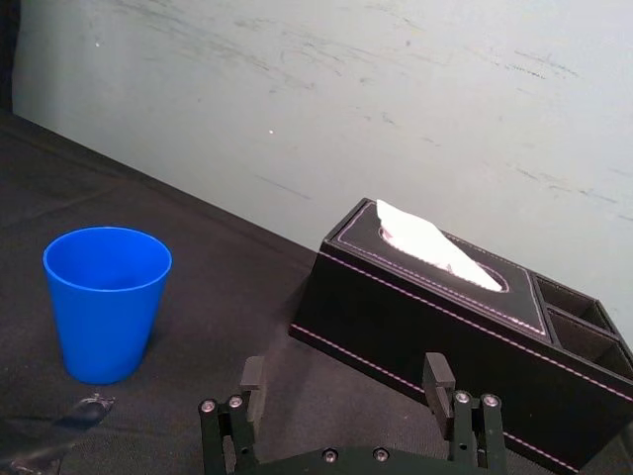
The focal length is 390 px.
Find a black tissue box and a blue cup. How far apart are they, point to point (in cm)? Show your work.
Black tissue box: pixel (537, 343), depth ≈ 25.4 cm
Blue cup: pixel (106, 272), depth ≈ 25.3 cm
Offset across the image ≈ 28.6 cm
Depth offset = 25.4 - 25.3 = 0.1 cm
Straight-line distance = √(offset across the image² + depth offset²) = √(28.6² + 0.1²) = 28.6 cm
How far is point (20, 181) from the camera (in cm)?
39.6
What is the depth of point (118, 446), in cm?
21.1
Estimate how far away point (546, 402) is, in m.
0.267
